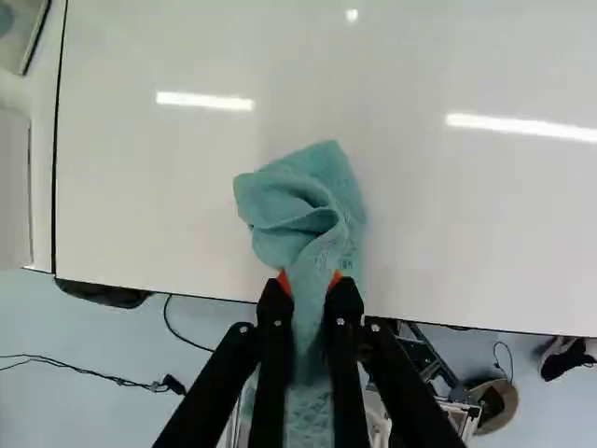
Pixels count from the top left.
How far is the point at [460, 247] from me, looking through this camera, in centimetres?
It's 24.4 cm away.
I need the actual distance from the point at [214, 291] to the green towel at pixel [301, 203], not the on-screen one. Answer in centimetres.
It's about 18.1 cm.
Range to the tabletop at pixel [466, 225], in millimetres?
Around 241 mm.
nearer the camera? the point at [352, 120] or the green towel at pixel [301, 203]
Looks like the green towel at pixel [301, 203].
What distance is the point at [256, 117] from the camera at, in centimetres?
25.5 cm or so.
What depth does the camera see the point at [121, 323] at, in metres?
Roughly 1.170 m from the viewpoint.
